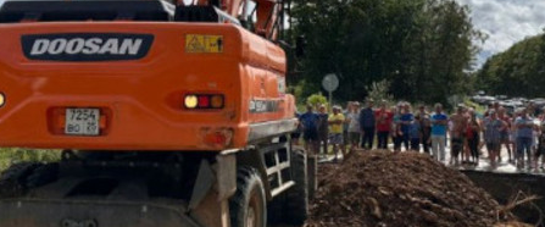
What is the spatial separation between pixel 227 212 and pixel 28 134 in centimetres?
176

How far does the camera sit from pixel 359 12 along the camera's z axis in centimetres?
4424

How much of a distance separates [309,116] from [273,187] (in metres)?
8.48

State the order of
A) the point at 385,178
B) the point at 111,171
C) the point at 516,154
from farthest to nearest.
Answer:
the point at 516,154 > the point at 385,178 > the point at 111,171

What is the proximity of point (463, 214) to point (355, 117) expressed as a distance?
7457 mm

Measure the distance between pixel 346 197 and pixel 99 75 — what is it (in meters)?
5.05

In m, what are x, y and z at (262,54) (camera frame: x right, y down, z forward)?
(-0.09, -0.57, 6.49)

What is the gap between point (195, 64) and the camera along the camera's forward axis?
5.40 metres

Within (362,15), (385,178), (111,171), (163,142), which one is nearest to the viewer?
(163,142)

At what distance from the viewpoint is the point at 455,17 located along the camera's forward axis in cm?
4586

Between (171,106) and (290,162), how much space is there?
3709 millimetres

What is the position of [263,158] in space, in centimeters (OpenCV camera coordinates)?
(-9, 48, 728)

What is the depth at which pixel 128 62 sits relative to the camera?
17.7ft

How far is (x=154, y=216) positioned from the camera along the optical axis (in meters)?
5.56

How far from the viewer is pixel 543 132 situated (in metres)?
14.9

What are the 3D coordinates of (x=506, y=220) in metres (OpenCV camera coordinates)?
(3.63, 1.65, 10.45)

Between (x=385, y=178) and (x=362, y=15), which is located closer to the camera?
(x=385, y=178)

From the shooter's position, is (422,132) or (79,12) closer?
(79,12)

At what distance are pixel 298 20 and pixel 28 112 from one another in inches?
1573

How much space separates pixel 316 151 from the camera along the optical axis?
16682mm

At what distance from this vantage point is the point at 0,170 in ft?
37.4

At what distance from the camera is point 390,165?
11088 mm

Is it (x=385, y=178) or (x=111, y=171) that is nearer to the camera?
(x=111, y=171)
